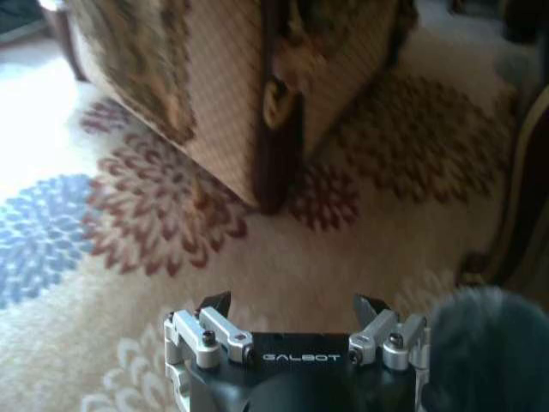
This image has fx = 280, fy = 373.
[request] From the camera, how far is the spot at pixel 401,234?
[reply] Around 69.4 cm.
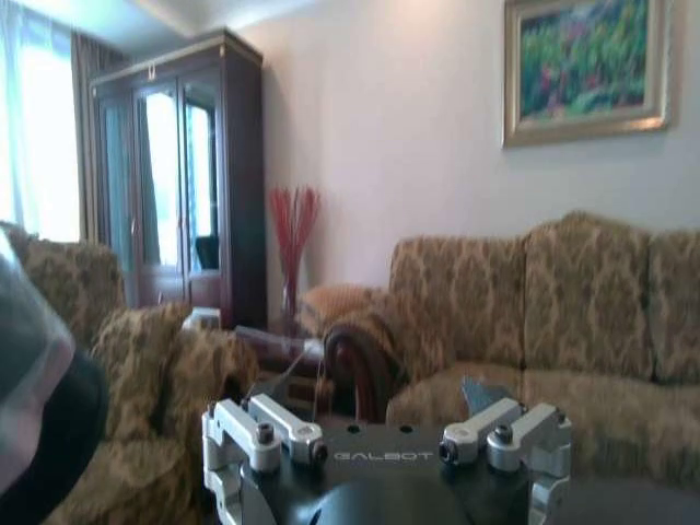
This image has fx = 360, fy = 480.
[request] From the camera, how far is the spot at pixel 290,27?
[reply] Around 268.5 cm.
